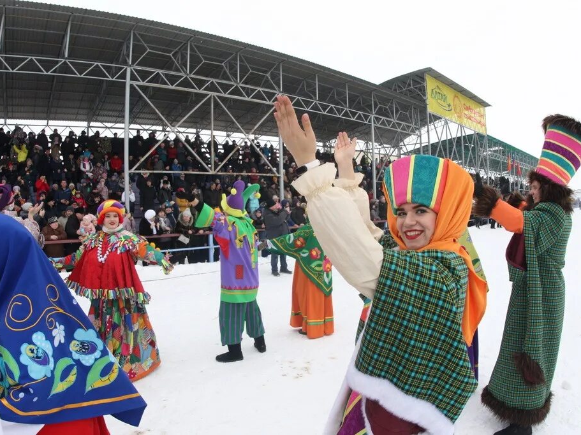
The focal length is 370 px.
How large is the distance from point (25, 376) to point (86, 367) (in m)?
0.19

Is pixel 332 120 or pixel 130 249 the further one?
pixel 332 120

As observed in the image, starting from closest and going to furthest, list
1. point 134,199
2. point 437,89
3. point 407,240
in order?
1. point 407,240
2. point 134,199
3. point 437,89

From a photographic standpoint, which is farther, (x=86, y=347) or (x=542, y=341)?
(x=542, y=341)

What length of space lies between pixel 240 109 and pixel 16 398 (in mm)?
13787

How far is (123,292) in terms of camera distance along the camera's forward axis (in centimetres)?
315

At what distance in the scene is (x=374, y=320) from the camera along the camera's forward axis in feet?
3.45

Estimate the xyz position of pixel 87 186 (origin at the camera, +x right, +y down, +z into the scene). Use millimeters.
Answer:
(-4806, -742, 8677)

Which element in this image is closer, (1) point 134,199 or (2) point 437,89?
(1) point 134,199

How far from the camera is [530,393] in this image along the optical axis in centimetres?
227

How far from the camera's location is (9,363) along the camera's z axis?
121cm

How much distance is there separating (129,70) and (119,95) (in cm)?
386

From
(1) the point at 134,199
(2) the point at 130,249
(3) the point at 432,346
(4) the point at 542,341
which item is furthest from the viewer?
(1) the point at 134,199

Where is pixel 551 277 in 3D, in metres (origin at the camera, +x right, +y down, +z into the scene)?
(1.59, 0.37, 2.30)

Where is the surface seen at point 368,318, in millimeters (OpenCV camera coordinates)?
(224, 291, 1078)

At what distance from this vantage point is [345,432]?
1268 mm

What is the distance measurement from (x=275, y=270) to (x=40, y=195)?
5655mm

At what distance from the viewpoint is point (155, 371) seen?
341 cm

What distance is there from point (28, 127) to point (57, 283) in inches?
616

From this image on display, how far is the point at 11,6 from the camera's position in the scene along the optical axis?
7.07 meters

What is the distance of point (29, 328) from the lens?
4.10 ft

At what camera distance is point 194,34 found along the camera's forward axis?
28.6 feet

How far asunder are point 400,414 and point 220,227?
2.83 meters
